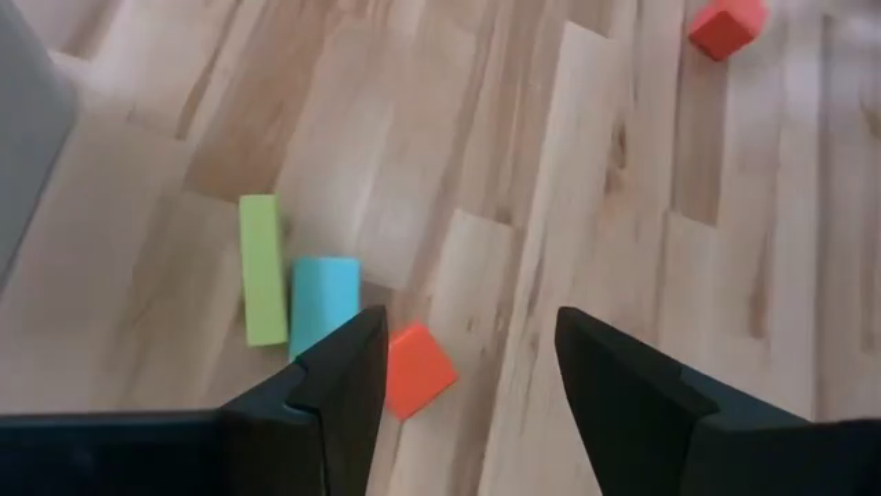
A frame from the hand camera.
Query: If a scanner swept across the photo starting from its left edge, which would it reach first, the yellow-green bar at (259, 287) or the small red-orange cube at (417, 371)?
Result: the yellow-green bar
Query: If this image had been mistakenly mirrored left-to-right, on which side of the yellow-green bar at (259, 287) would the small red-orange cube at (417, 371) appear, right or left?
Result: left
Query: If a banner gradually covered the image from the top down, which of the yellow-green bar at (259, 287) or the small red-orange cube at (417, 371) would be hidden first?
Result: the yellow-green bar
